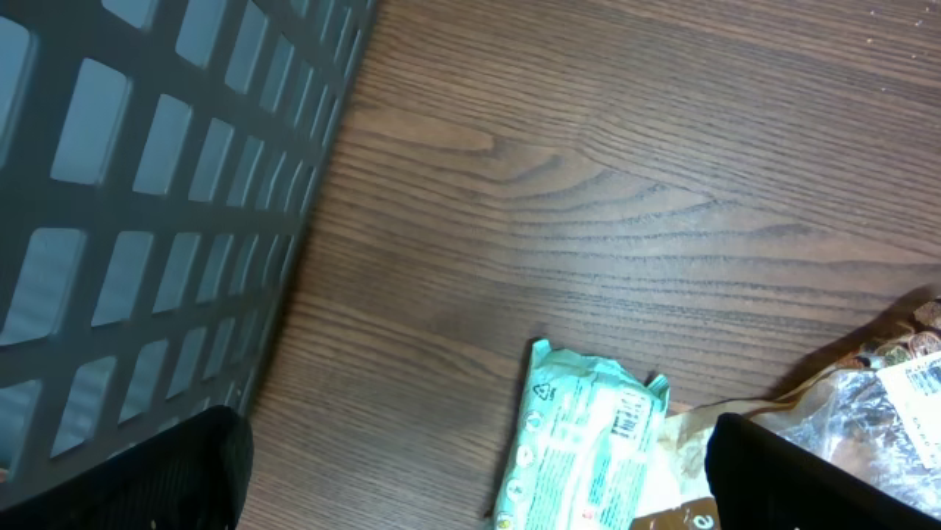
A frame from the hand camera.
1. How far is the grey basket near [171, 96] in front of your fingers, counting only the gripper's forward direction (centimeters)?
5.6
